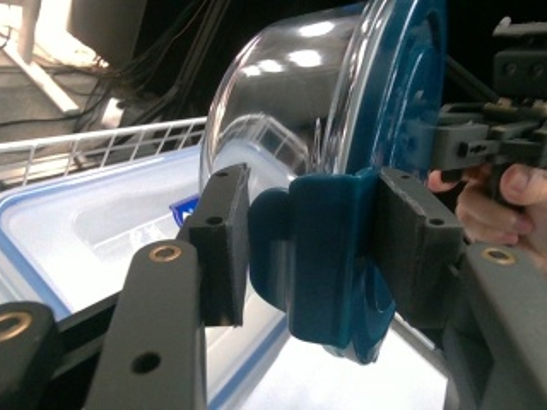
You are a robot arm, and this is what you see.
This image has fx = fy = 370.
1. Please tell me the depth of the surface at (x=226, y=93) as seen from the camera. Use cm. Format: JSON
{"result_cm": 16.5}
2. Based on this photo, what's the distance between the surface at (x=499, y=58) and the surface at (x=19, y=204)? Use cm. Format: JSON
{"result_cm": 30.0}
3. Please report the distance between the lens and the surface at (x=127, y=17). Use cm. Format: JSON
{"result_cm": 160.5}
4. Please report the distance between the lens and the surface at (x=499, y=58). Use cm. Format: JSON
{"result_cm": 25.3}
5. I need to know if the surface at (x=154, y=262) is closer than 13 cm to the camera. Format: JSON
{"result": true}
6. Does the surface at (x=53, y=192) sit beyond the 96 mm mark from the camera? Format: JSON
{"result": true}
